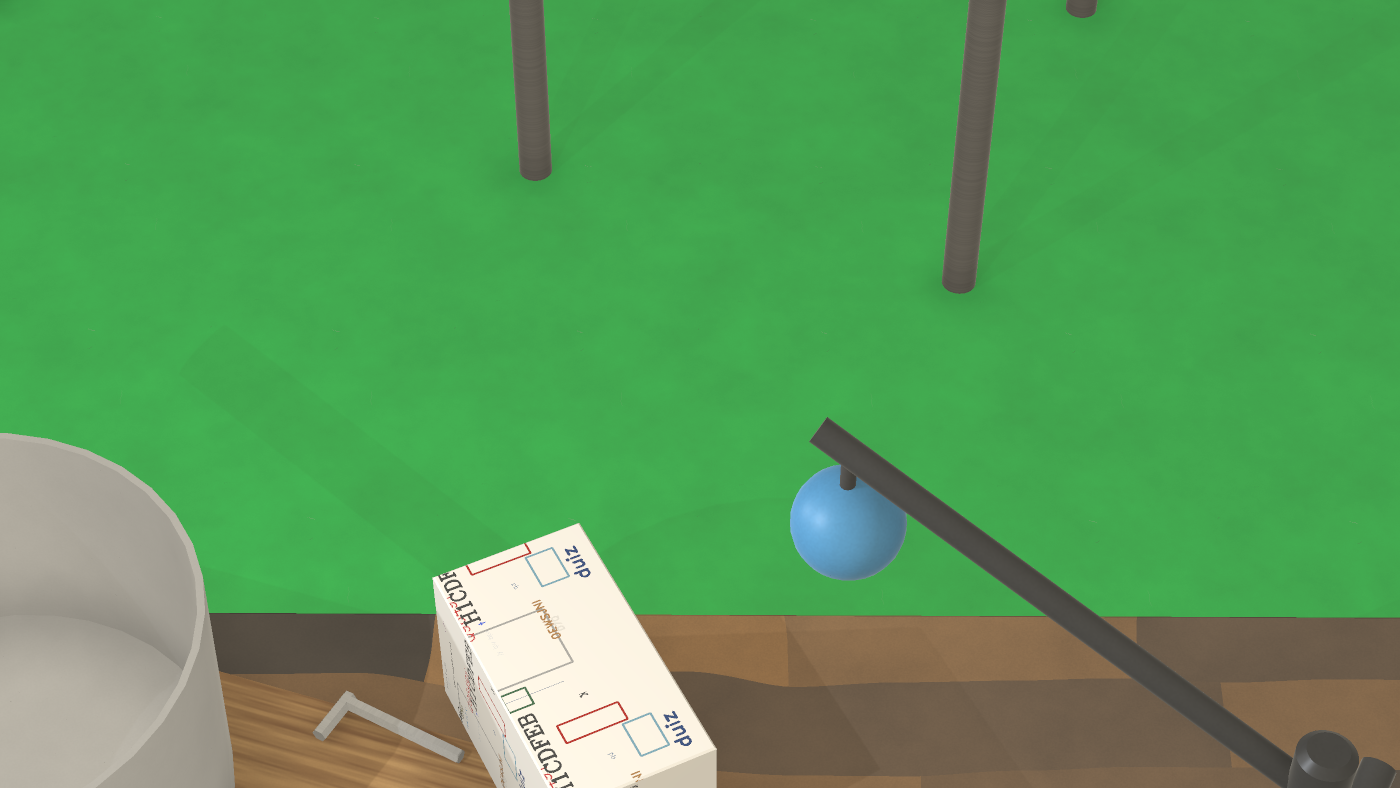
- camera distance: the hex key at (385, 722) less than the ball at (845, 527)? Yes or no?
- No
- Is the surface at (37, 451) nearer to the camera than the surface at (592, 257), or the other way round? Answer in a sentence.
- Of the two, the surface at (592, 257) and the surface at (37, 451), the one nearest the camera is the surface at (37, 451).
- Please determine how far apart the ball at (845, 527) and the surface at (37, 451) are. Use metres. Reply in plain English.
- Straight-line distance, the ball at (845, 527) to the surface at (37, 451): 0.57 meters.
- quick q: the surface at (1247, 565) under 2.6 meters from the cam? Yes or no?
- Yes
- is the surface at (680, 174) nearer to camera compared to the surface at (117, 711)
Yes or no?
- No
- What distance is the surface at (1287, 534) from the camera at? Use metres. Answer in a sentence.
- The surface at (1287, 534) is at a depth of 2.04 meters.
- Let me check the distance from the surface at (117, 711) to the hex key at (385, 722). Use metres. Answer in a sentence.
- The real-world distance between the surface at (117, 711) and the hex key at (385, 722) is approximately 0.11 meters.
